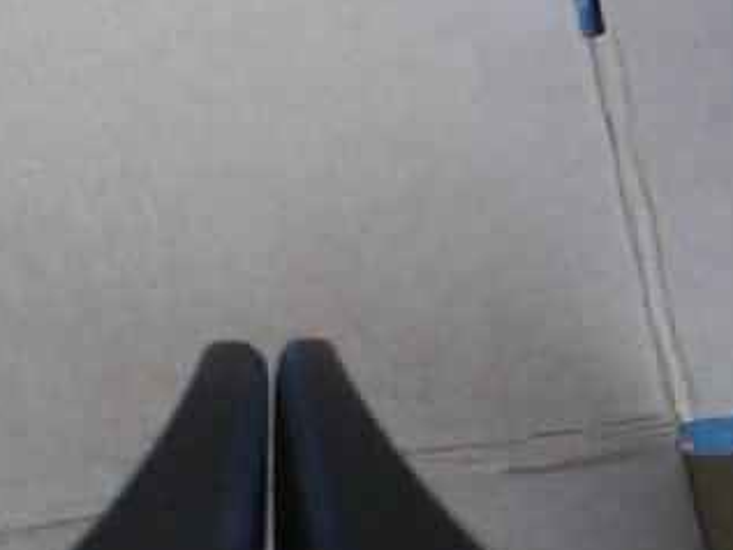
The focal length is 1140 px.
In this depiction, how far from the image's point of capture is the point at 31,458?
193mm

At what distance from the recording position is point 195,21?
0.18 meters

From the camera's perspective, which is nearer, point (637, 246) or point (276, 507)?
point (276, 507)

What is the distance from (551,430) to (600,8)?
6.8 centimetres

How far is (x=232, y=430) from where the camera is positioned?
9.9 centimetres

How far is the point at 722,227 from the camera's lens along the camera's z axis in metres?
0.19

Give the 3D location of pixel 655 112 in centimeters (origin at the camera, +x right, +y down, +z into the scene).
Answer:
(4.5, -2.6, 18.5)

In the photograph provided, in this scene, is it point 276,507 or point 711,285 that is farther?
point 711,285

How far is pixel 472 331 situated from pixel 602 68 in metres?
0.05

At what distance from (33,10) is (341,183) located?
0.196 ft

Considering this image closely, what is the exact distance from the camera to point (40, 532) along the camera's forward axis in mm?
195

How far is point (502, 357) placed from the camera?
0.19m

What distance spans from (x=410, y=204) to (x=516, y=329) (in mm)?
26

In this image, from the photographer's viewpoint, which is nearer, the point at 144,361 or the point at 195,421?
the point at 195,421

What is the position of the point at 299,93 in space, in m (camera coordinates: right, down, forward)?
(-0.011, -0.030, 0.186)

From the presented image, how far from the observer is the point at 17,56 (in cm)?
18.6

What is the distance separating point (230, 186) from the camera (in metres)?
0.19

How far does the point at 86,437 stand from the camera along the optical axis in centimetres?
19.3

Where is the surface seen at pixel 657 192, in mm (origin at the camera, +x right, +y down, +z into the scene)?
(46, -13, 187)

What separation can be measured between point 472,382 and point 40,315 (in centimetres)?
7.2

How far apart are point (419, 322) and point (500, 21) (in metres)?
0.05
